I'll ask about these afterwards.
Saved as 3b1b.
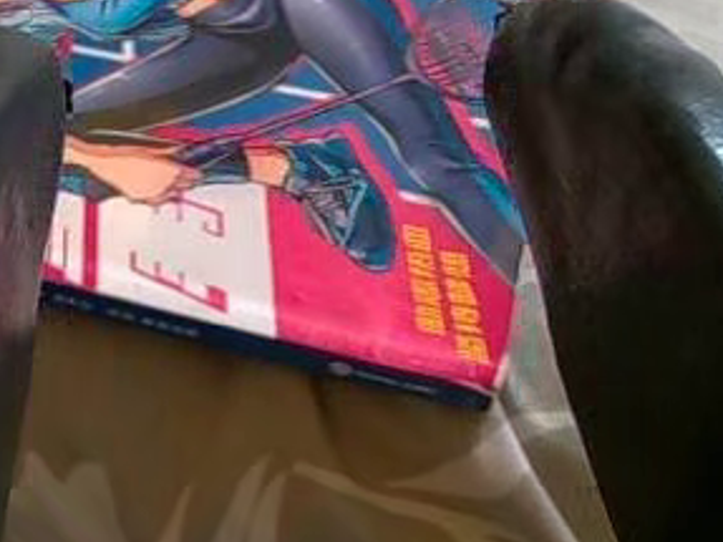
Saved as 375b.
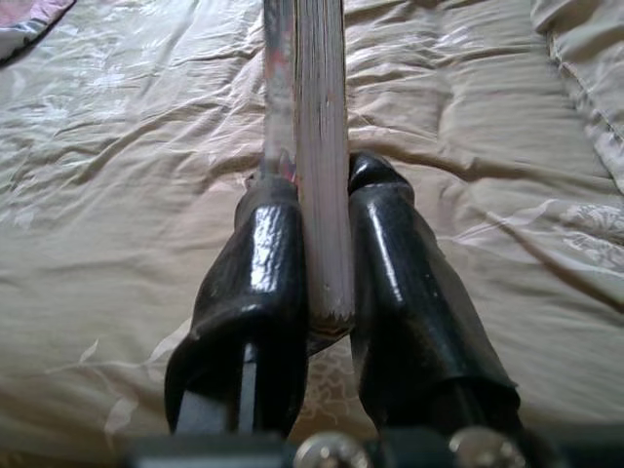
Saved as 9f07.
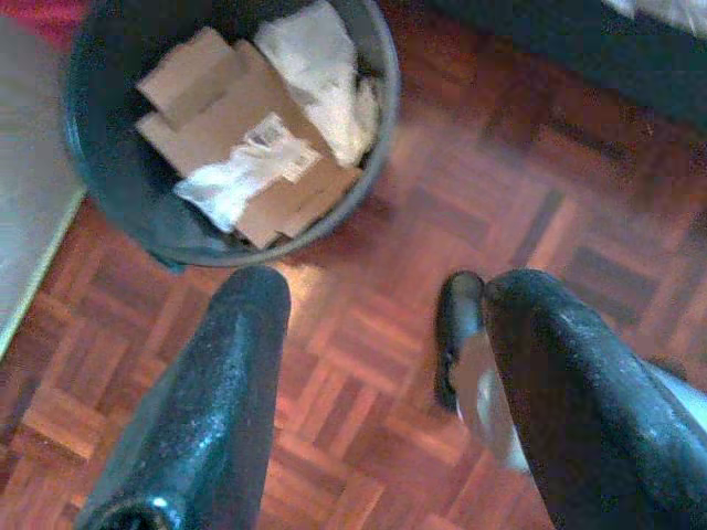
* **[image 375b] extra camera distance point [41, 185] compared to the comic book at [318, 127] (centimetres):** 42.0
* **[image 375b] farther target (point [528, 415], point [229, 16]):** point [229, 16]
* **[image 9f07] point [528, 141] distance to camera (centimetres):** 64.1
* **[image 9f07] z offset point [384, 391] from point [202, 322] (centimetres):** 56.7
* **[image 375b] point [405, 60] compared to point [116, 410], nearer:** point [116, 410]
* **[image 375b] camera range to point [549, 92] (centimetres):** 40.0
